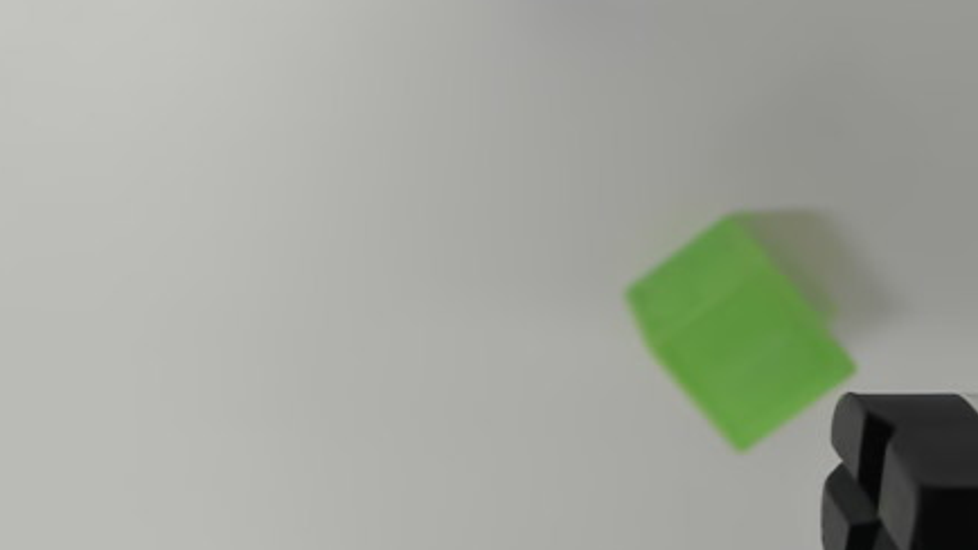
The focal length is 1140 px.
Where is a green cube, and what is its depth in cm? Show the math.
Position in the image: (731, 327)
Endpoints: (676, 253), (795, 414)
Size in the image = √((795 − 676)² + (414 − 253)²) = 200 px
Physical size ≈ 7.3 cm
Distance = focal length × physical size / size in the image = 1140 × 7.3 / 200 = 41.6 cm
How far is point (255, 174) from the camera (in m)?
0.459
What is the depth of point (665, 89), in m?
0.445
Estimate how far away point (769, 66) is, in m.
0.441
